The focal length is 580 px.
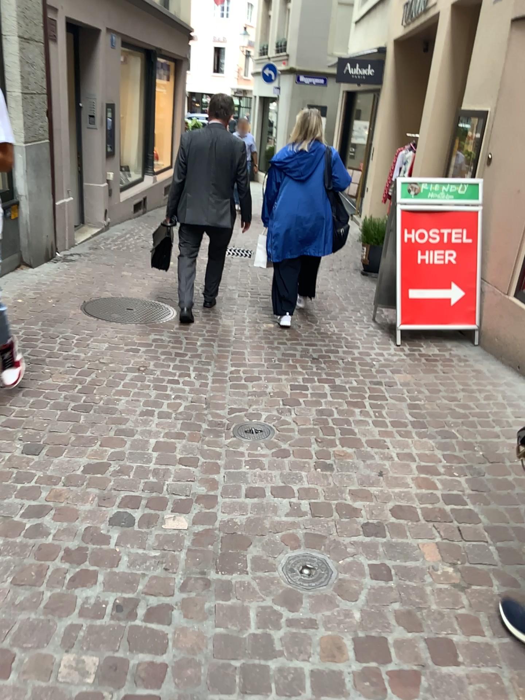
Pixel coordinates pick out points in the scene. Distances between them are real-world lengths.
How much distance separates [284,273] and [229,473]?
243 centimetres

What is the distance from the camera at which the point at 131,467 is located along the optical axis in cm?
248

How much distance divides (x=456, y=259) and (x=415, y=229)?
0.40 m

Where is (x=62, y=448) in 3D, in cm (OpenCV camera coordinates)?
(-87, 47, 255)

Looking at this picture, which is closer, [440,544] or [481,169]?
[440,544]

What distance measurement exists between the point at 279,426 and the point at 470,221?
2.36m

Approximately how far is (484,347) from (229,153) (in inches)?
91.6

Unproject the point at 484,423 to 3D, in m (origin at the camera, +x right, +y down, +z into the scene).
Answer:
(1.16, 0.42, 3.02)

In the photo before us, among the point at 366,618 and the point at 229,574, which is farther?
the point at 229,574

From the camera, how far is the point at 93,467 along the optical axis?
2.44 meters

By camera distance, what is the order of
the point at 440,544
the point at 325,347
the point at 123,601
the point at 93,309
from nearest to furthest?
the point at 123,601 → the point at 440,544 → the point at 325,347 → the point at 93,309

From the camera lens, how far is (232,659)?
1605 millimetres

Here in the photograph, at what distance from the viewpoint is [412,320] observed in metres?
4.27

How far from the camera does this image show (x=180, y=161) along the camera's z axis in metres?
4.20

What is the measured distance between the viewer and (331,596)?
6.09 feet

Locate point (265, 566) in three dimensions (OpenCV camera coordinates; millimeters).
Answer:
(13, 761, 1978)

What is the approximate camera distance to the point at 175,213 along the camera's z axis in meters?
4.33

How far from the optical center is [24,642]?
1.59m

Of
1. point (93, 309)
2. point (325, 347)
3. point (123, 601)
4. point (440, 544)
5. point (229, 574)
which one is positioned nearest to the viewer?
point (123, 601)

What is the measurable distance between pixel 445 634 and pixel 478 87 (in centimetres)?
386

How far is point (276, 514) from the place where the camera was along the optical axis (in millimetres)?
2254

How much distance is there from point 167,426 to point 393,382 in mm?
1448

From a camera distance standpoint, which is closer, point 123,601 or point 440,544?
point 123,601
